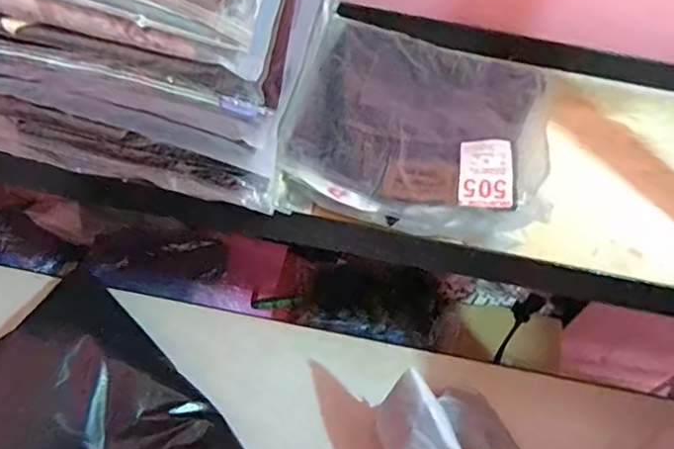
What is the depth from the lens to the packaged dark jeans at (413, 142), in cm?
65.7
